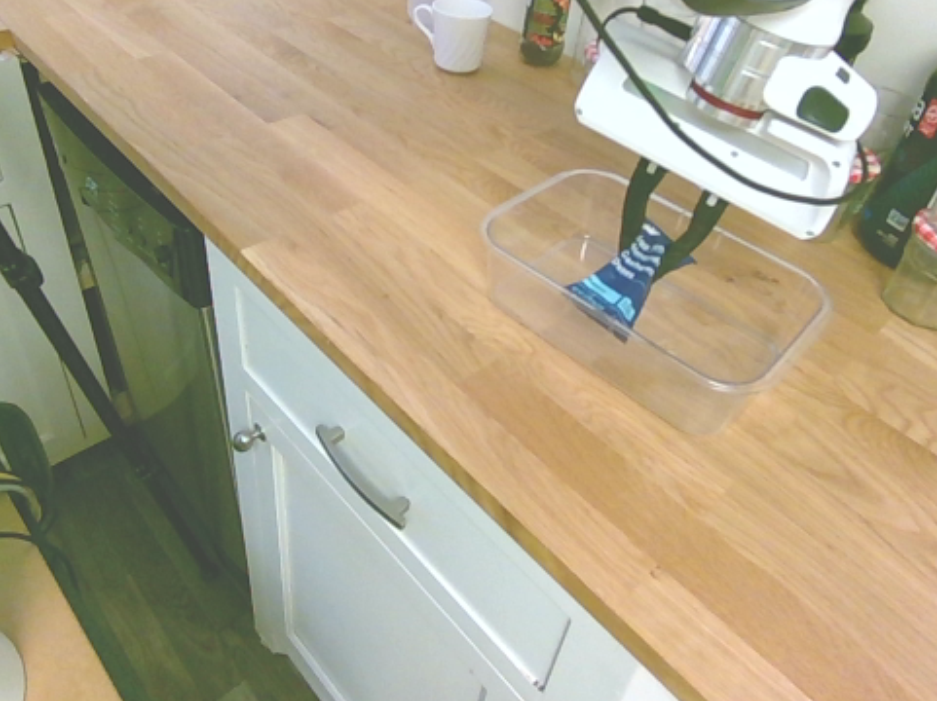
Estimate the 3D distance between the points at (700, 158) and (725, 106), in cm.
4.8
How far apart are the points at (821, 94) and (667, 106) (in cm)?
10.5
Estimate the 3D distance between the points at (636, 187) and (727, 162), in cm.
7.6
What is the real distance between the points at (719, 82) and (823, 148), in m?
0.078
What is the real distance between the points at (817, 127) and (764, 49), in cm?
6.0
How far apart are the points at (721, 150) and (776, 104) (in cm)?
5.8
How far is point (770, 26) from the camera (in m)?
0.457
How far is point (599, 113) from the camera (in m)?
0.569
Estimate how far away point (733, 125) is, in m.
0.521
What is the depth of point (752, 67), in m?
0.473
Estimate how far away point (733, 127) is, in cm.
52.2
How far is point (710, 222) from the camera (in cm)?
56.4
